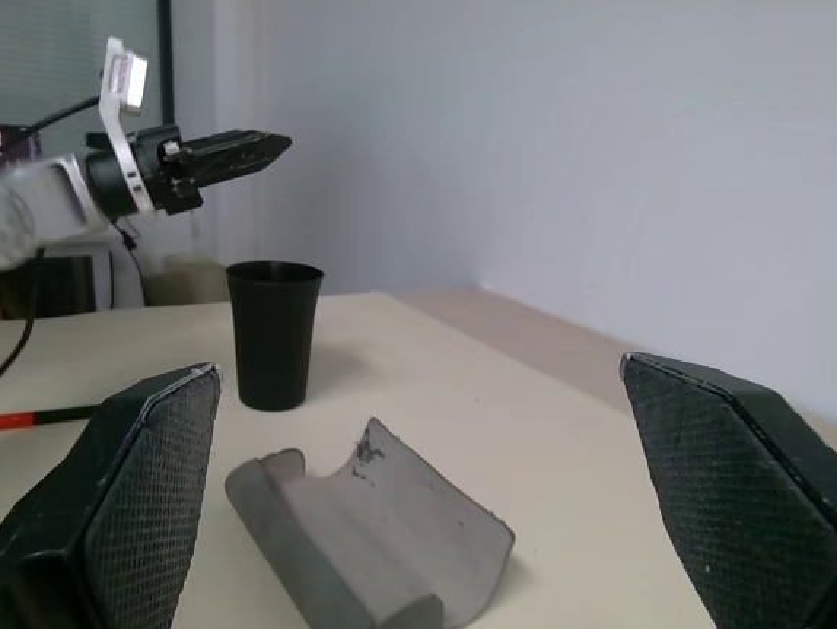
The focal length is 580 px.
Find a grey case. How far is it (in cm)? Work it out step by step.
Position in the image: (371, 549)
Opposite edges: (286, 588), (450, 483)
Size in pixels = √((450 − 286)² + (588 − 483)²) = 195 px
Real size ≈ 11.2 cm
Distance = focal length × real size ÷ size in pixels = 580 × 11.2 ÷ 195 = 33.3 cm
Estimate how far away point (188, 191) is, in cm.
43.2
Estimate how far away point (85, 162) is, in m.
0.407
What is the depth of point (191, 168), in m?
0.426
